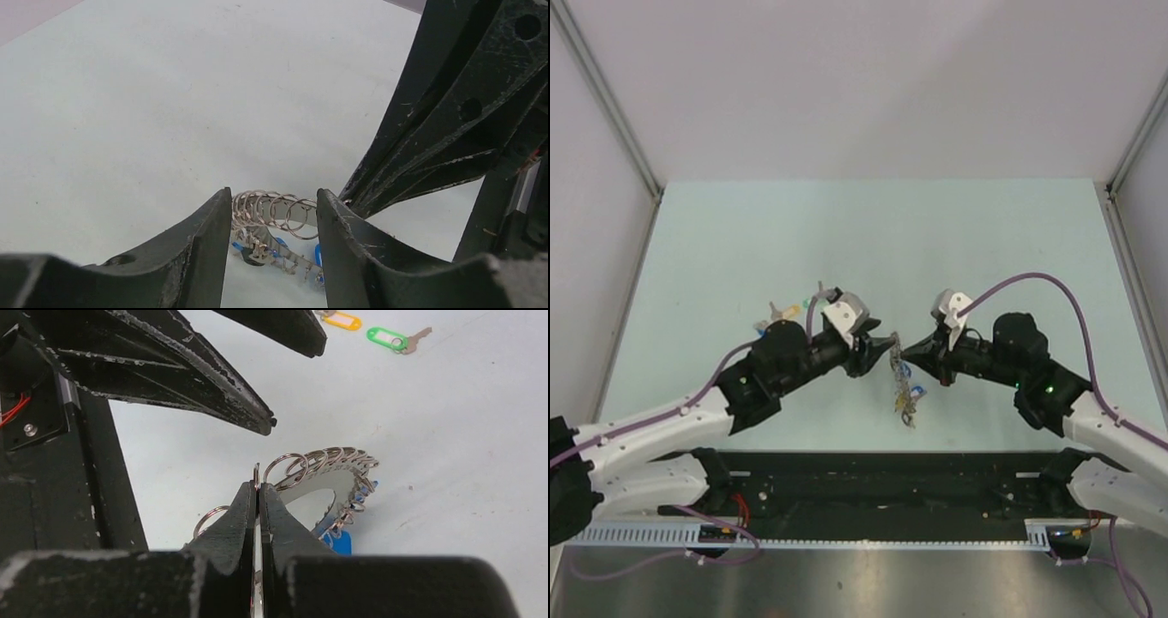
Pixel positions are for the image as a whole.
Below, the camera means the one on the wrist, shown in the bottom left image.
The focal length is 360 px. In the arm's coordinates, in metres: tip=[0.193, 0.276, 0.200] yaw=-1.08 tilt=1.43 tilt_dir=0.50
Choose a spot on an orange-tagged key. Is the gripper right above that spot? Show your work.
Orange-tagged key: pixel (338, 318)
Where the gripper would land: (282, 578)
Offset right in the image ≈ 0.082 m
Offset up in the image ≈ 0.303 m
Image right, in the arm's axes = (cos(yaw), sin(yaw)) = (cos(-1.08), sin(-1.08)) = (0.471, -0.882)
Image up, in the arm's axes = (-sin(yaw), cos(yaw)) = (0.882, 0.471)
Move = offset right × image right + offset up × image up = 0.082 × (0.471, -0.882) + 0.303 × (0.882, 0.471) = (0.306, 0.070) m
Target = tip + move = (0.193, 0.276) + (0.306, 0.070) = (0.499, 0.346) m
Length of the move = √(0.306² + 0.070²) = 0.314 m
Lined up (within 0.02 m)? 0.314 ≥ 0.02, so no
